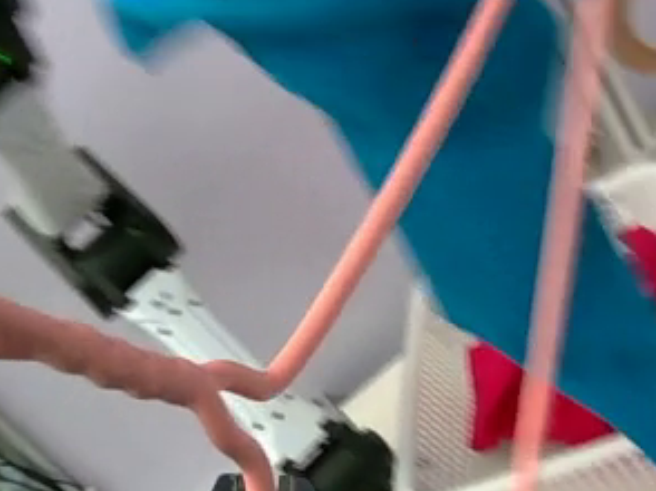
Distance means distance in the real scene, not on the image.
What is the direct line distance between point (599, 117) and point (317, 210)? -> 0.317 meters
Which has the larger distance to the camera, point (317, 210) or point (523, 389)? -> point (317, 210)
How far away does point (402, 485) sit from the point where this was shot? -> 0.678 meters
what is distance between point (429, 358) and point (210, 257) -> 0.268 meters
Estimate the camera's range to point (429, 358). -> 0.818 meters
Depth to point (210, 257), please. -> 0.940 meters
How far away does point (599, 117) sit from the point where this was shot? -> 0.977 meters
